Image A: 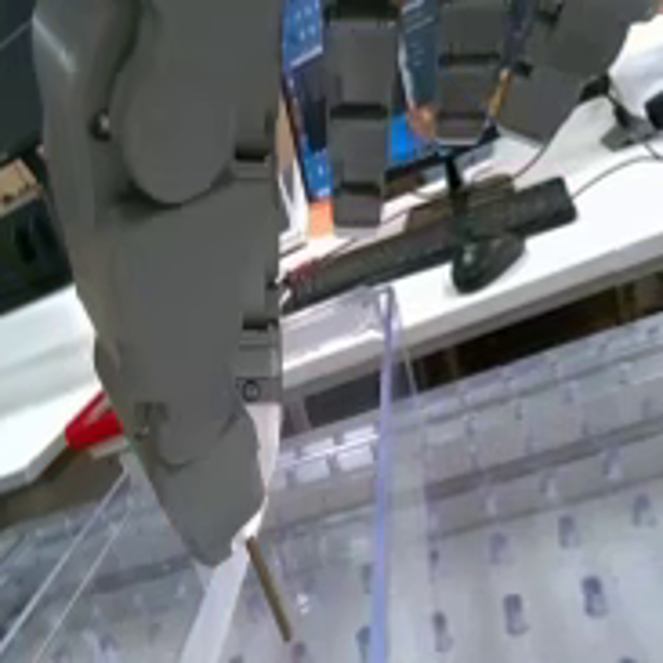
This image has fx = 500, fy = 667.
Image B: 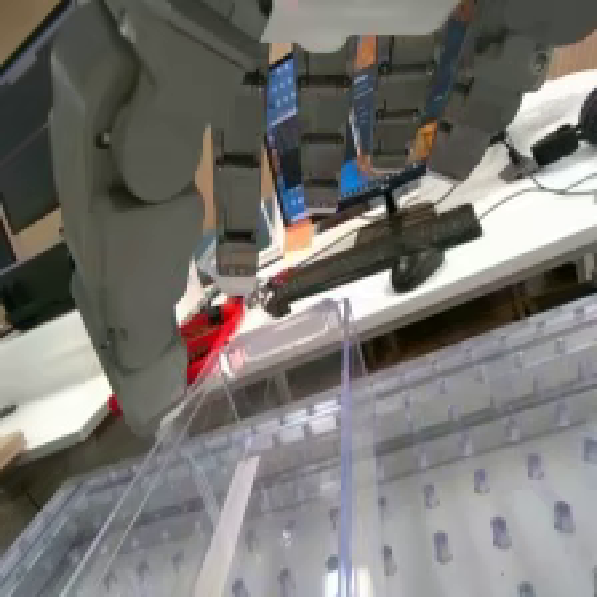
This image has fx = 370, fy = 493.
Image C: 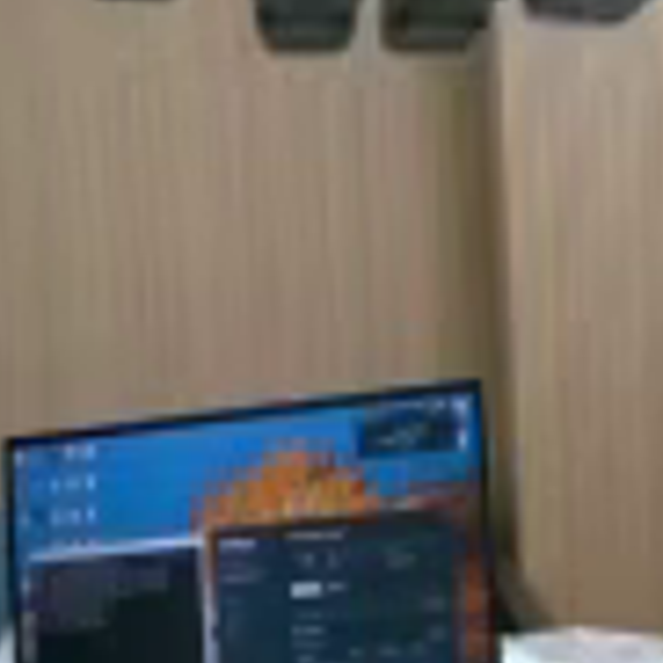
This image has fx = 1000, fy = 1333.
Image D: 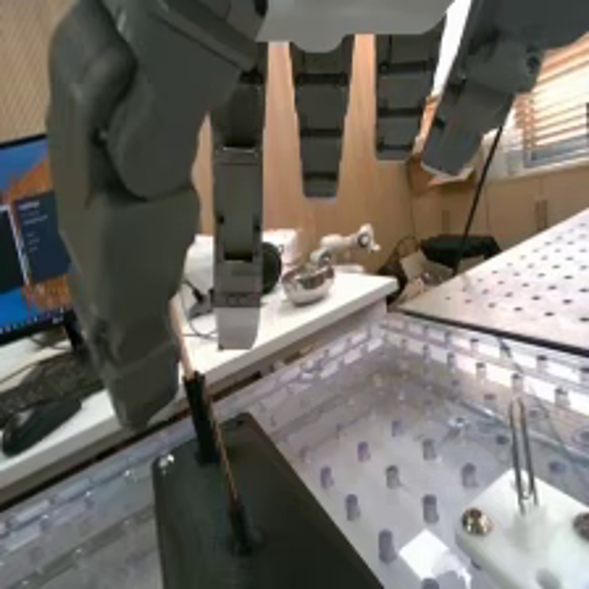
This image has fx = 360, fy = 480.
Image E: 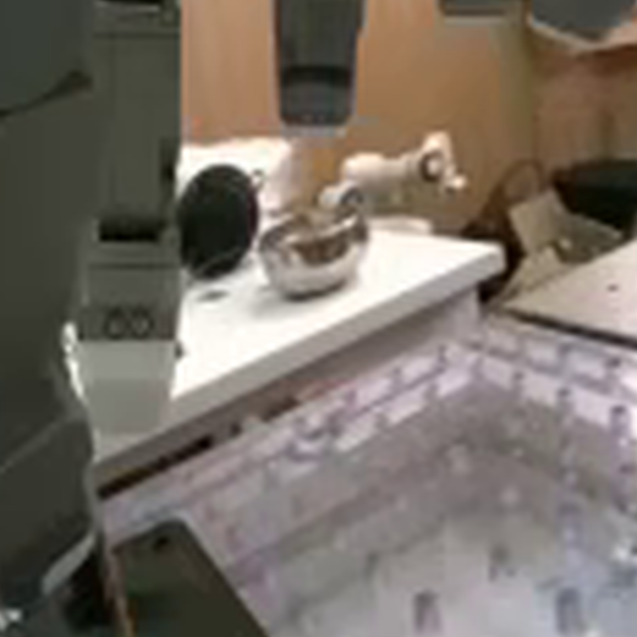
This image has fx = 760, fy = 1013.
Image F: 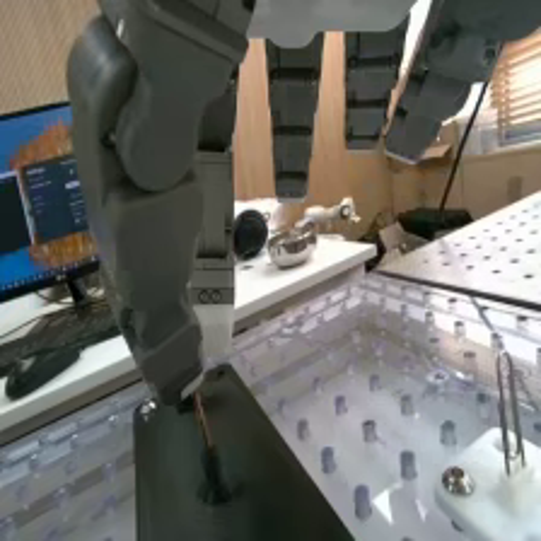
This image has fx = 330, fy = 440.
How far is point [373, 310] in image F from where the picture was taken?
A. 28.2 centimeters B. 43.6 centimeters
A
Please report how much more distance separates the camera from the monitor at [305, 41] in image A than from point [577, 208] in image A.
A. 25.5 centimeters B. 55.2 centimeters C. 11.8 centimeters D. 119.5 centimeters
A
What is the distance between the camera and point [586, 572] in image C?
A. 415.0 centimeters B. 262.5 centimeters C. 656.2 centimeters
B
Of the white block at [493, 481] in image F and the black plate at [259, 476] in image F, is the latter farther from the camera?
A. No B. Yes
B
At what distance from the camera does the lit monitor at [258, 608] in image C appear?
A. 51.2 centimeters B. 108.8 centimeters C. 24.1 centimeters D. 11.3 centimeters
B
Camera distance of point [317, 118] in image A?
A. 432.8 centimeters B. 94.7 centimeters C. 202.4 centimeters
B
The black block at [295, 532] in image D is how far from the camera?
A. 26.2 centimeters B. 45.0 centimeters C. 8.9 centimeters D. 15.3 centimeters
D
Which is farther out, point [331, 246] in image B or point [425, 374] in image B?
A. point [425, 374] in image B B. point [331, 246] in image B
B
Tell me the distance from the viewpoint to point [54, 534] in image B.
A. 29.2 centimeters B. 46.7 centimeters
A
